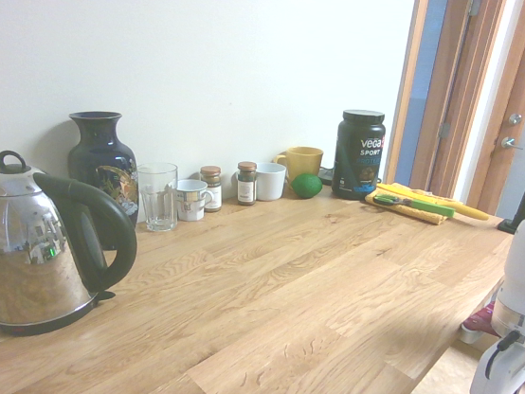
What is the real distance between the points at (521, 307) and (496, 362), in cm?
7.9
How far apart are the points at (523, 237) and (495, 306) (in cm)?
11.4
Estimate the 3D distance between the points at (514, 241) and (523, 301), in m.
0.078
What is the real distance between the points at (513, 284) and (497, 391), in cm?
13.8
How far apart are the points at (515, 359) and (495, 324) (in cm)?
5.7
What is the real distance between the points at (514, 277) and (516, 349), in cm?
9.6
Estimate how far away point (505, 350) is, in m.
0.468
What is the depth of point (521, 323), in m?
0.481
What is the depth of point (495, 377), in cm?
47.0
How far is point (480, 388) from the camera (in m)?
0.484
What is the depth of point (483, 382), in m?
0.481
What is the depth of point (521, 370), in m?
0.501
